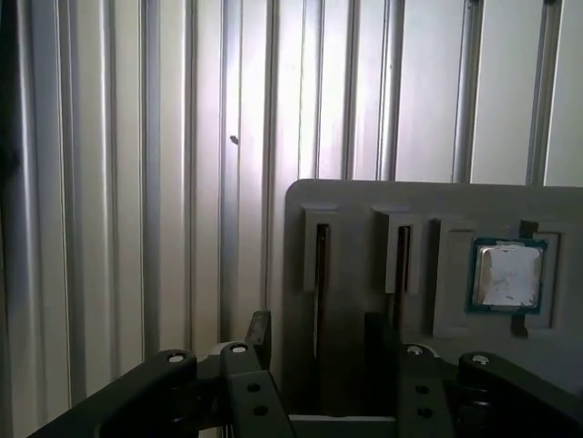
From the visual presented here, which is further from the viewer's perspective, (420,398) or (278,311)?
(278,311)

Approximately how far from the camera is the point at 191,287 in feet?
0.616

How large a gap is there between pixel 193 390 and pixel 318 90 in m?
0.143

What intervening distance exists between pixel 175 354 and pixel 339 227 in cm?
8.8

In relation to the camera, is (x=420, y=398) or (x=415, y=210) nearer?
(x=420, y=398)

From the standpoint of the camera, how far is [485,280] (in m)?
0.170

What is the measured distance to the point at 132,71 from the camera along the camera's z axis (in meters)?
0.176

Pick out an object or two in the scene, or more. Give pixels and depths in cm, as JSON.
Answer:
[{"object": "grey holder tray", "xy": [364, 205], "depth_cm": 17.6}, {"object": "ram", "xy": [322, 265], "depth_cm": 16.2}, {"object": "processor chip", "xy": [507, 276], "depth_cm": 17.0}]

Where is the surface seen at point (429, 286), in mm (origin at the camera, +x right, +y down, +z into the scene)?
(68, 31, 178)

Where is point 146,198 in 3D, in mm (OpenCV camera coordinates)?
(-74, -13, 182)

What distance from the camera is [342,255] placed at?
0.582 feet

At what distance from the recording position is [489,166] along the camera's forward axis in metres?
0.183

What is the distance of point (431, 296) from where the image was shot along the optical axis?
6.98 inches

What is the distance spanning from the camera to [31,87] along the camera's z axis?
0.175 m

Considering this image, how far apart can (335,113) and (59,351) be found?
19.1 centimetres

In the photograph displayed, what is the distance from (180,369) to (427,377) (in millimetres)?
65

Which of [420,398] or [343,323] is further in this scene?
[343,323]

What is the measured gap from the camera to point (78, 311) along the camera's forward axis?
188 mm
